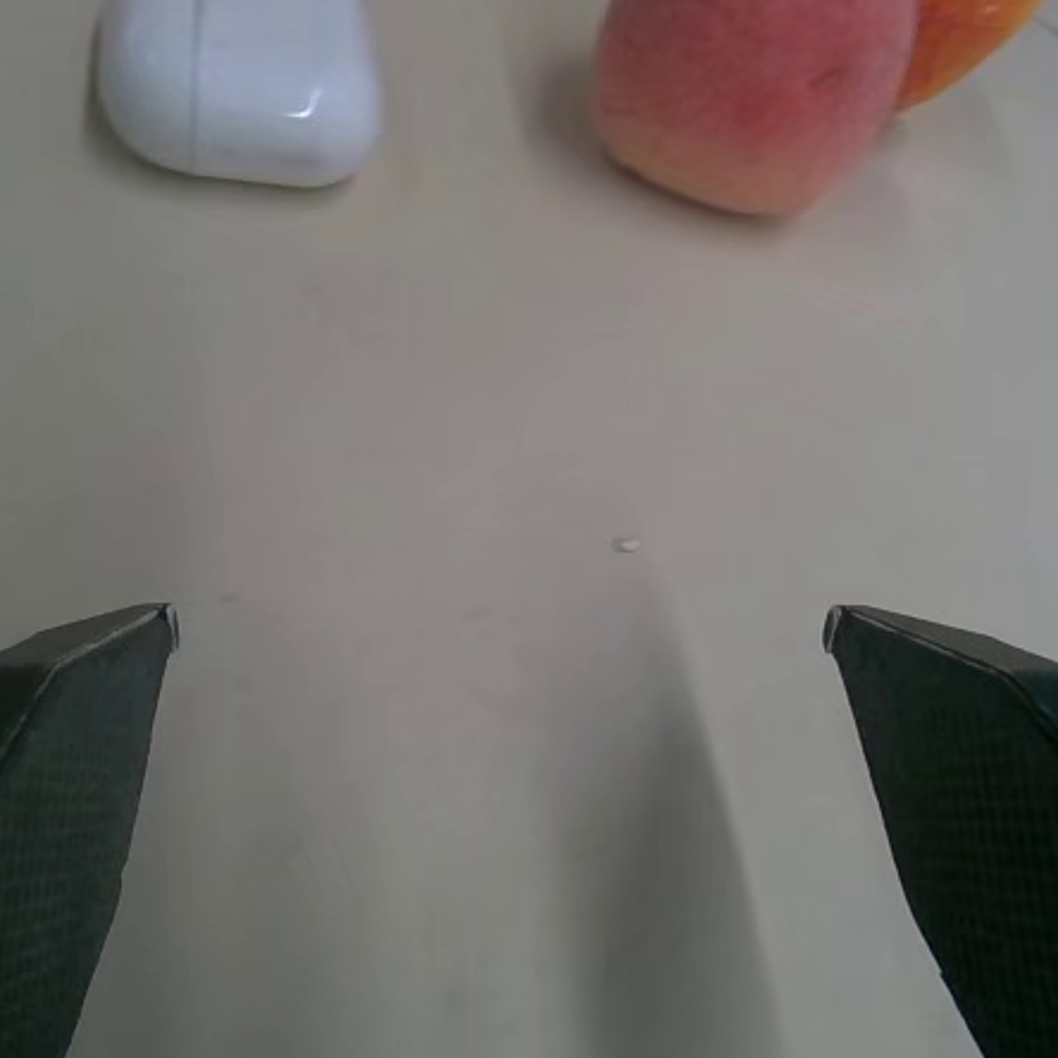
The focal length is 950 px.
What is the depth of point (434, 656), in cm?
12.7
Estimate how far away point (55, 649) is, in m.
0.079
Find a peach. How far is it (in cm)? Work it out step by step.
Pixel: (751, 89)
Endpoints: (594, 98), (897, 98)
Apparent size = 897 - 594 = 303 px
True size: about 5.6 cm
Distance = focal length * true size / apparent size = 950 * 5.6 / 303 = 17.6 cm
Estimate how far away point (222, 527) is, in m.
0.132
